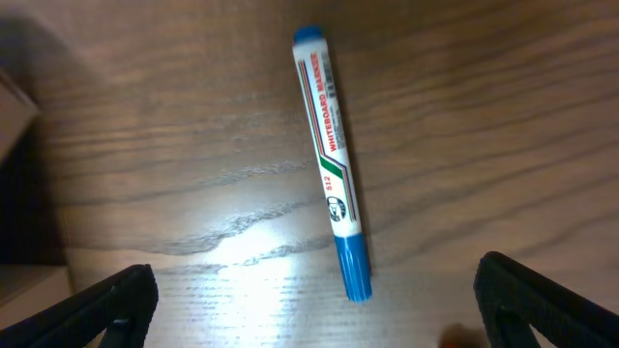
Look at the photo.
> I'd like the distance from the camera to the spot at (532, 251). Answer in centimetres.
16.5
> Guess how far the spot at (336, 328) is from the lens. Answer in centimetres.
18.8
> Pick the nearer of the spot at (435, 177) and the spot at (98, 209).
spot at (435, 177)
> How much is the distance from the spot at (160, 30) to the spot at (532, 251) in centimetres?
22.5
> Need depth of the spot at (294, 163) from the camera. Answer in centimetres.
16.7
> What depth does the camera see the spot at (118, 64) at in centimetres?
16.4
> how far away is the spot at (160, 30) from the camera in this shot
Answer in centimetres.
15.7
> What's the length of the vector from the spot at (336, 328) to the spot at (294, 163) in centimetres?
10.4
